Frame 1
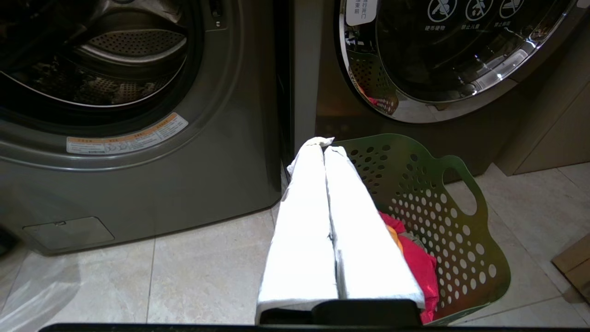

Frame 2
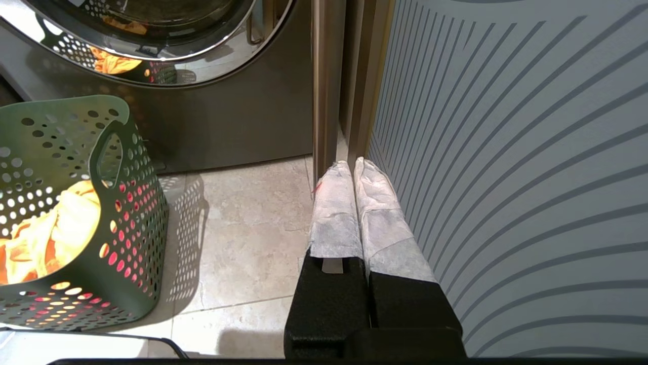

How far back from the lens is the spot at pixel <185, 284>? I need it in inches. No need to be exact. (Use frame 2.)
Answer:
29
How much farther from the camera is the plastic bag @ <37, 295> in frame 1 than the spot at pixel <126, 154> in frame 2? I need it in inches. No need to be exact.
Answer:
6
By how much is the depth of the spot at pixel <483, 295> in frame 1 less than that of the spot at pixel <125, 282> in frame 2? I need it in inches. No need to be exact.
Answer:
3
